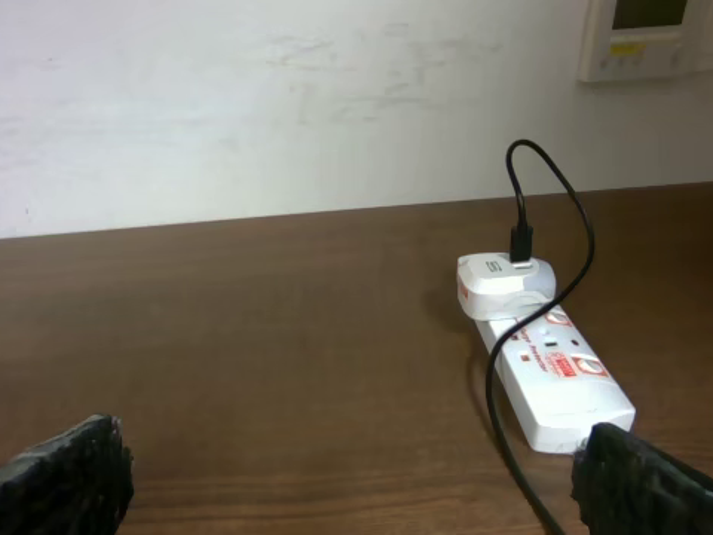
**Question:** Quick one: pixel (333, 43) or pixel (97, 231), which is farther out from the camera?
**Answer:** That's pixel (97, 231).

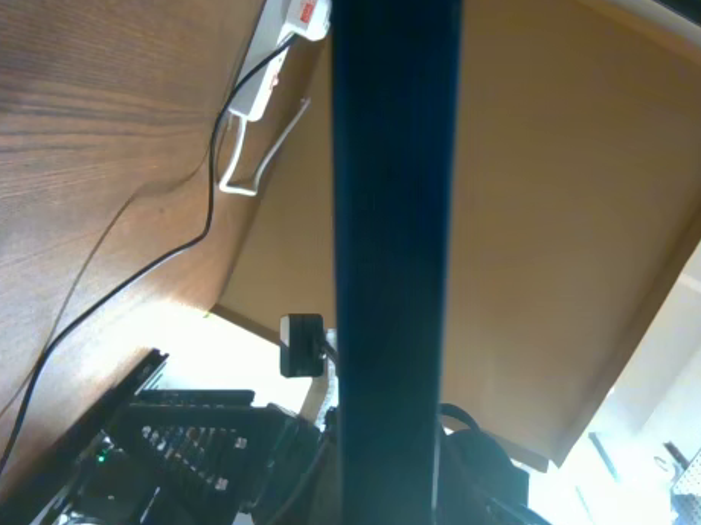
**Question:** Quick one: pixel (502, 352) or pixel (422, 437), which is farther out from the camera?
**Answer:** That's pixel (502, 352).

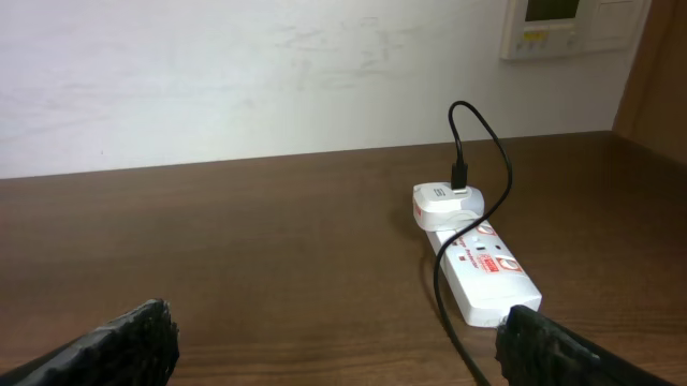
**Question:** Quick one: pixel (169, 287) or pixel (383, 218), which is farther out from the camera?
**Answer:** That's pixel (383, 218).

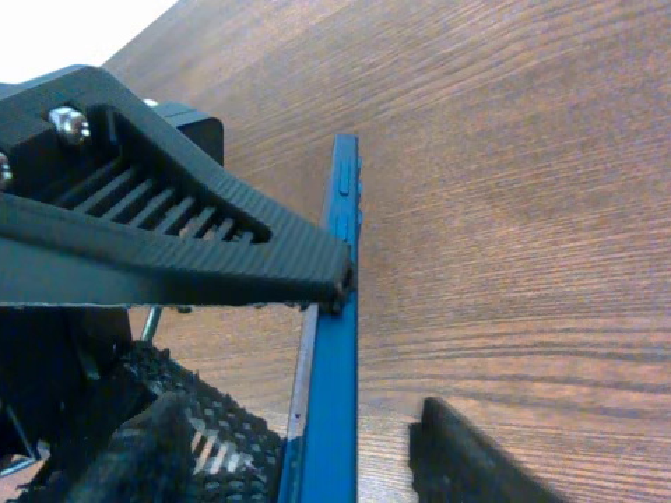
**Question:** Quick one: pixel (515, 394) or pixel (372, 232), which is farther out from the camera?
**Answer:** That's pixel (372, 232).

